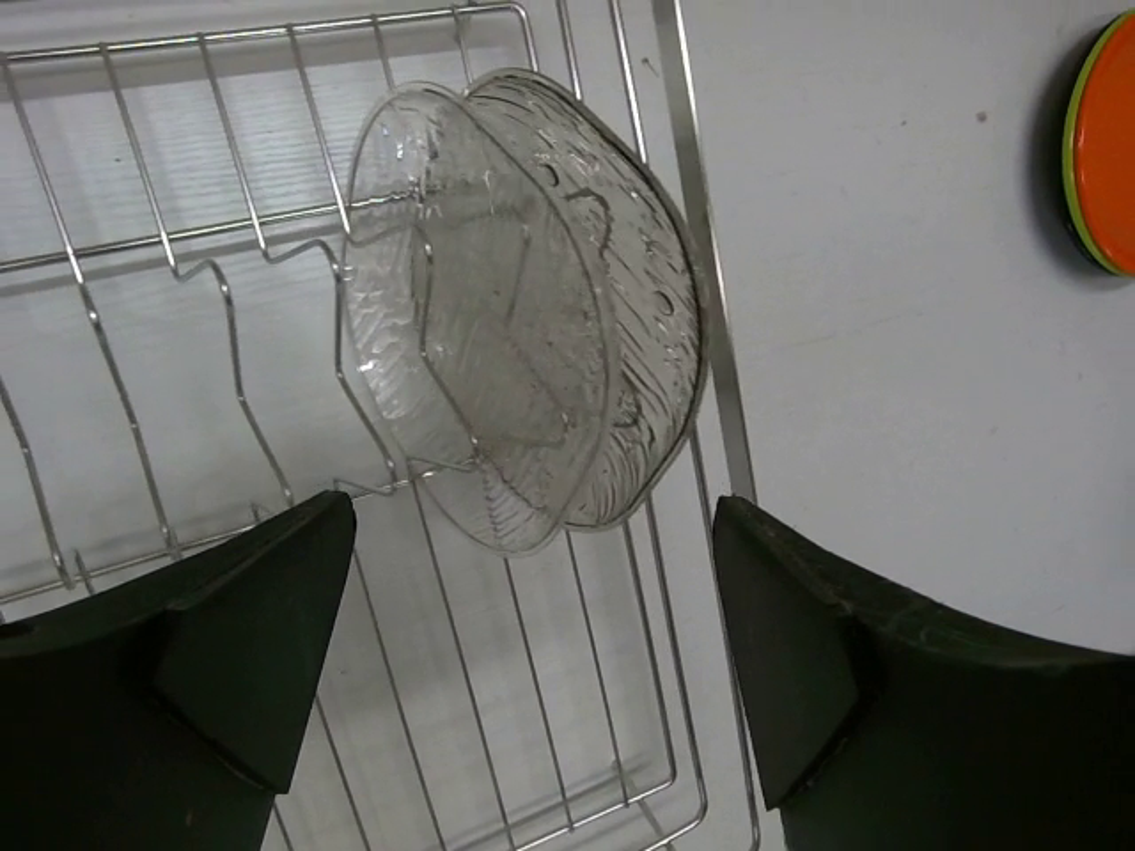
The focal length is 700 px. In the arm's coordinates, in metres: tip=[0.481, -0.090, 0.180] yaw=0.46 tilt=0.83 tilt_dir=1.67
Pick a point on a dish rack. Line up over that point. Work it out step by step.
Dish rack: at (178, 249)
Where the gripper would land: (409, 427)
Gap right in the image ≈ -0.087 m
Gap up in the image ≈ 0.072 m
Image right, in the arm's axes = (cos(yaw), sin(yaw)) = (cos(0.46), sin(0.46)) = (0.896, 0.444)
Image up, in the arm's axes = (-sin(yaw), cos(yaw)) = (-0.444, 0.896)
Move = gap right * image right + gap up * image up = -0.087 * (0.896, 0.444) + 0.072 * (-0.444, 0.896) = (-0.110, 0.026) m
Target = tip + move = (0.481, -0.090) + (-0.110, 0.026) = (0.371, -0.064) m
Distance to move = sqrt((-0.110)^2 + 0.026^2) = 0.113 m
Lined up before moving (within 0.02 m)? 0.113 >= 0.02, so no
